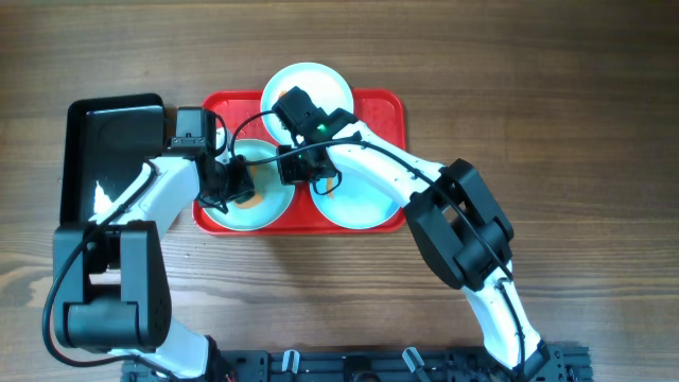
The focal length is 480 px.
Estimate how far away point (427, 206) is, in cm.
51.1
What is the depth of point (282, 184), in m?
0.839
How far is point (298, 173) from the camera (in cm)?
83.5
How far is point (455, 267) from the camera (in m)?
0.527
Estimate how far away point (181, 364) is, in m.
0.607
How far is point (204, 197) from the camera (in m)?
0.831
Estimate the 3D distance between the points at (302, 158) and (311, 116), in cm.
8.9
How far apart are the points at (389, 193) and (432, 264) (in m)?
0.099
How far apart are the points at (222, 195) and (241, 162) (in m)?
0.065
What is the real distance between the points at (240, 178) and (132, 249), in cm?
38.0
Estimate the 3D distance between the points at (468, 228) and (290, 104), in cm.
33.2
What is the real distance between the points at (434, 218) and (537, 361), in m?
0.322
